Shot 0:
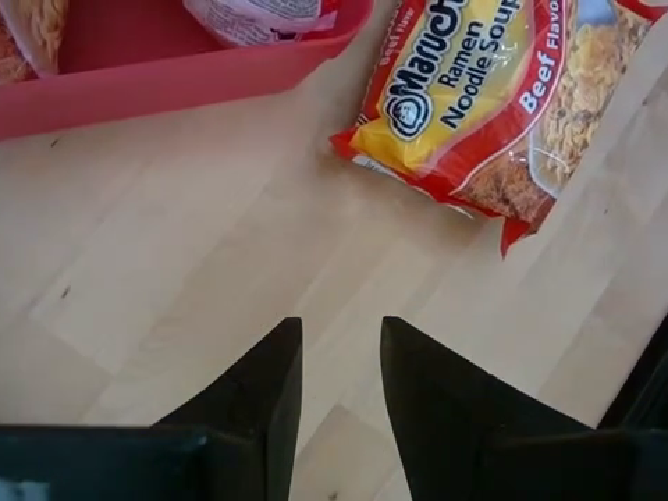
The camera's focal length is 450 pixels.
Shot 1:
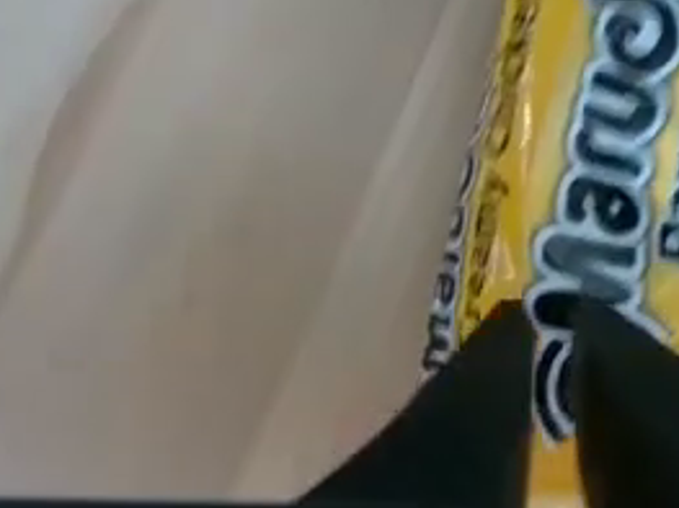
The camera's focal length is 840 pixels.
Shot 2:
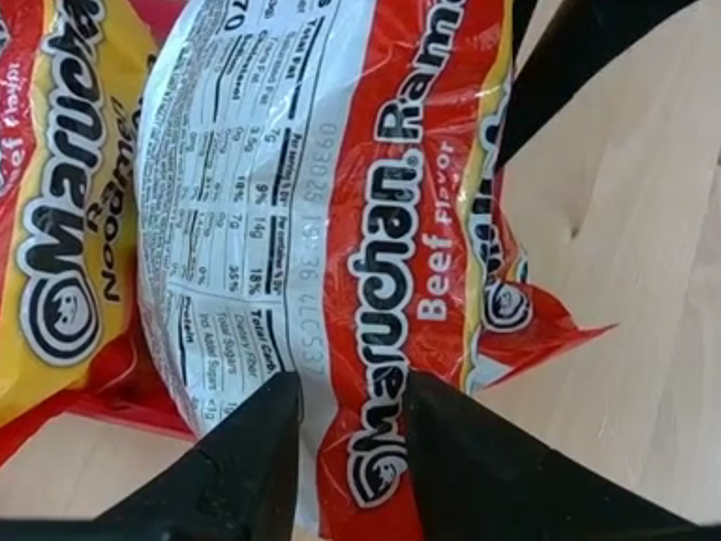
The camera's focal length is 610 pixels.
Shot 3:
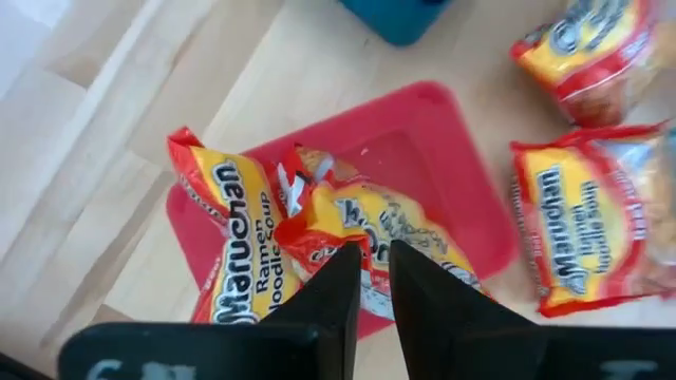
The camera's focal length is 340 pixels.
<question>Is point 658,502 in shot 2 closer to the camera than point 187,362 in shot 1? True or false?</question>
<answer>False.</answer>
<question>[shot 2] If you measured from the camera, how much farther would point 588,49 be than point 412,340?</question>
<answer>About 2.9cm.</answer>
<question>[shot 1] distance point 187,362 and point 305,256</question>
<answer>About 2.7cm.</answer>
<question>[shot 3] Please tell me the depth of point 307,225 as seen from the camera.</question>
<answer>About 13.4cm.</answer>
